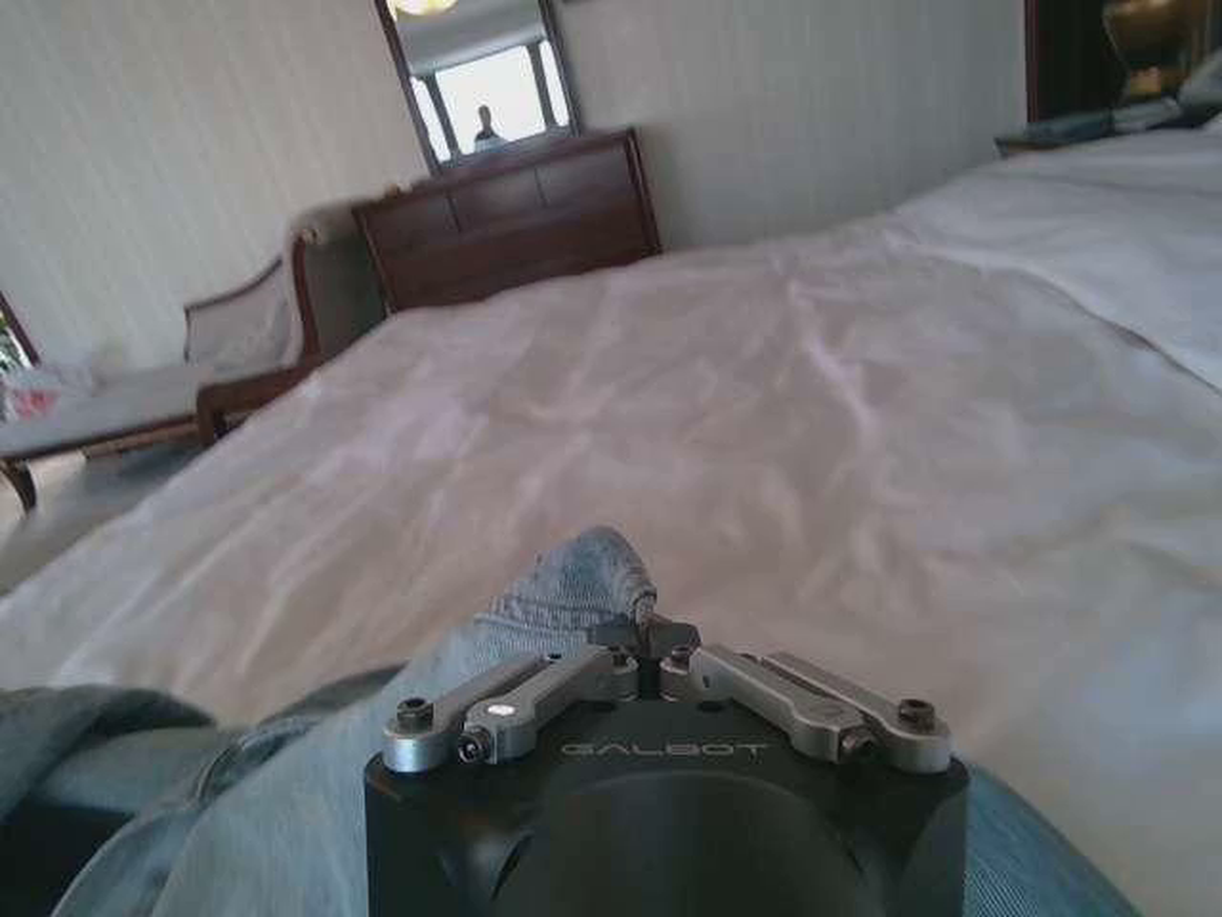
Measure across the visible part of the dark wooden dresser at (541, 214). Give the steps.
Actual size ≈ 109.9 cm
Edge pixels: (373, 255), (646, 189)
Size in pixels = √((646 - 373)² + (255 - 189)²) = 281 px
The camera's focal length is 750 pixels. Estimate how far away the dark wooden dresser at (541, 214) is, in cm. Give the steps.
Distance from the camera = focal length × actual size / size in pixels = 750 × 109.9 / 281 = 293.3 cm
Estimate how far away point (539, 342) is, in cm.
106.2
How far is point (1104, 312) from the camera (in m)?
0.63
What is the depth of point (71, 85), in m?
3.20
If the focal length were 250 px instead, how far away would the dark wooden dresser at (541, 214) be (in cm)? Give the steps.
Distance from the camera = focal length × actual size / size in pixels = 250 × 109.9 / 281 = 97.8 cm
